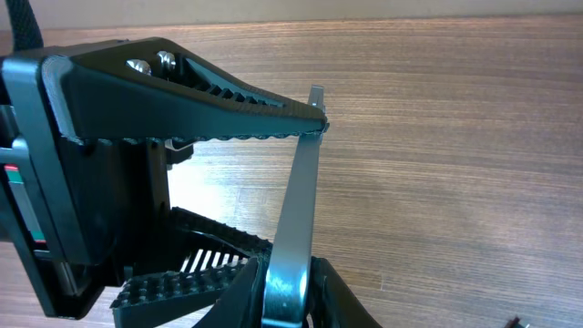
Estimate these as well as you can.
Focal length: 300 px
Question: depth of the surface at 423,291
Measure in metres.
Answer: 0.335 m

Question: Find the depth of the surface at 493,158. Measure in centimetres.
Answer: 36.9 cm

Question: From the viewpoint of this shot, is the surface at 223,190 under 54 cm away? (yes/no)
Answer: yes

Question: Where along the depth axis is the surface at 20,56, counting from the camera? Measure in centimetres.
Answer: 7.5 cm

